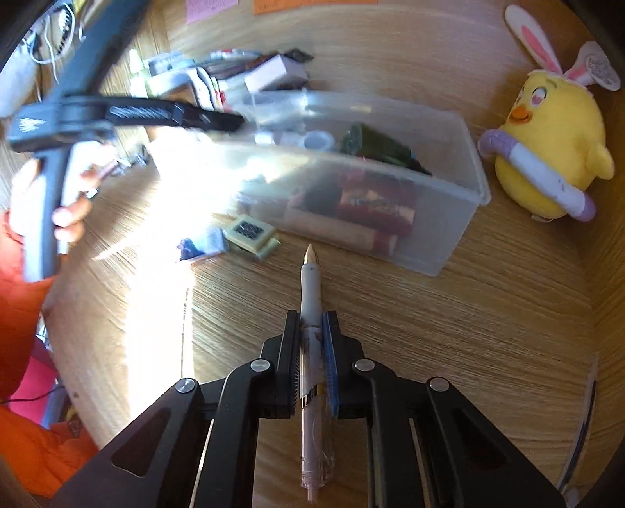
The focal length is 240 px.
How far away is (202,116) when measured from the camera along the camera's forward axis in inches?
5.23

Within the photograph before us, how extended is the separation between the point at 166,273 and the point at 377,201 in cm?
16.6

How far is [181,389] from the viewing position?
0.206 ft

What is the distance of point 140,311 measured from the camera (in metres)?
0.15

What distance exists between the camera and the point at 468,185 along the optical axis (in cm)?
12.3

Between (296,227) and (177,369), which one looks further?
(296,227)

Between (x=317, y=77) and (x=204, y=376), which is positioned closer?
(x=204, y=376)

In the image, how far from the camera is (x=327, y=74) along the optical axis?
300mm

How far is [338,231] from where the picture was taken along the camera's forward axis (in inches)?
6.34

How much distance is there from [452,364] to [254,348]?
0.12 metres

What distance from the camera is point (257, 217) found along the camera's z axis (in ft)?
0.63

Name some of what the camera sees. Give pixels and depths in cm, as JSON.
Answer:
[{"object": "bin", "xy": [429, 242], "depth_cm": 13.1}, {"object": "white pen", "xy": [310, 281], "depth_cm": 14.1}, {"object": "blue card", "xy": [203, 245], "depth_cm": 17.8}]

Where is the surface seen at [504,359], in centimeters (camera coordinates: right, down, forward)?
(12.5, 6.4, 10.6)

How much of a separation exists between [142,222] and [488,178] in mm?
415

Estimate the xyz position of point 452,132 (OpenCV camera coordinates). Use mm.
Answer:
(147, -129, 190)

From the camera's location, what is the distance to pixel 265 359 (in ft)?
0.26

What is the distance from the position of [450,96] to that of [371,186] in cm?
28.1

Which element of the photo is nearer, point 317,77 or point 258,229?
point 258,229
